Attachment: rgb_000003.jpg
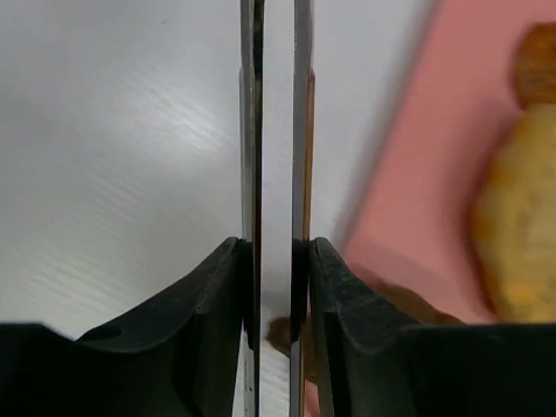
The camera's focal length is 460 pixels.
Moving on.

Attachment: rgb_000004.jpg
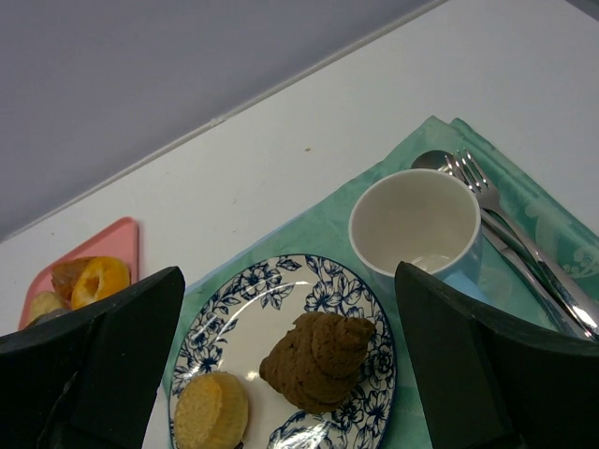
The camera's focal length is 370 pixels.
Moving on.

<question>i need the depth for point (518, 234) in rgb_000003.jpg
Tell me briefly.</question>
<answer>23.4 cm or so.</answer>
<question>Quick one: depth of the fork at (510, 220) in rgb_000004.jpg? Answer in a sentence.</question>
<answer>Its depth is about 29.7 cm.</answer>
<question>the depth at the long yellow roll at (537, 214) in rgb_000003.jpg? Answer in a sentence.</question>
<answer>That's 23.1 cm.</answer>
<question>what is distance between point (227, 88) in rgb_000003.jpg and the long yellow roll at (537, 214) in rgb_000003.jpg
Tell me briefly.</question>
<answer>roughly 17.6 cm</answer>
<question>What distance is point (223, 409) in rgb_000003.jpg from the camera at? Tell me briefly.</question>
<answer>About 10.8 cm from the camera.</answer>
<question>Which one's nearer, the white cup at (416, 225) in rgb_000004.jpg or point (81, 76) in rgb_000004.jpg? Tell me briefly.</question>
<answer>Should be the white cup at (416, 225) in rgb_000004.jpg.</answer>
